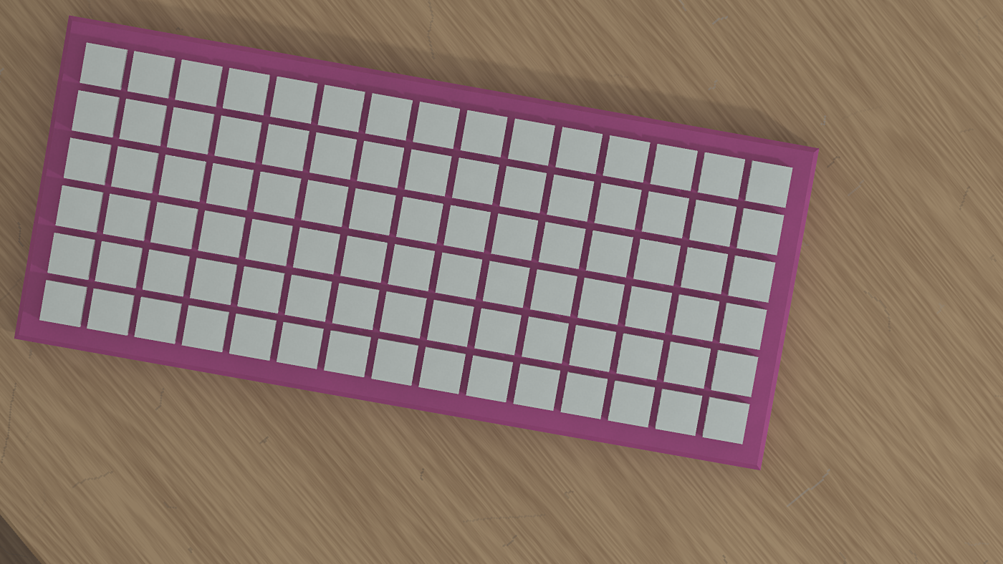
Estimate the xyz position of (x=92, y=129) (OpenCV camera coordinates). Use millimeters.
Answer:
(-161, -60, 1013)

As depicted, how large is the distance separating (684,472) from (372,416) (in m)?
0.13

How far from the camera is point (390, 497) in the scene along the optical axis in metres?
1.04

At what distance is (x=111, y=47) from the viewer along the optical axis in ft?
3.32

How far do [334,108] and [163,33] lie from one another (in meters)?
0.07

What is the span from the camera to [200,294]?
39.99 inches

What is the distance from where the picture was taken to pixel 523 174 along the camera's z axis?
101.4cm

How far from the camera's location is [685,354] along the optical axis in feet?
3.33

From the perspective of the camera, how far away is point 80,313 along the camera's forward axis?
1.02 metres

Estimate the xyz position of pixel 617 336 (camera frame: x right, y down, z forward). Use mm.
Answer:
(46, 21, 1019)

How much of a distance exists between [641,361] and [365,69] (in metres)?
0.16

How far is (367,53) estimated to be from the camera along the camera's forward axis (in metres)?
1.03

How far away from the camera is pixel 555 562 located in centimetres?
103.7

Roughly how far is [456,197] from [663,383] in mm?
111

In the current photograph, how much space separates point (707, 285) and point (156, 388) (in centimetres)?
22.5

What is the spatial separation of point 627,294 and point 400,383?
97 millimetres

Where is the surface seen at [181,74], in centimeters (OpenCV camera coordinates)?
(-12.6, -8.2, 101.2)

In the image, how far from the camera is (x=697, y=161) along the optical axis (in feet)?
3.33
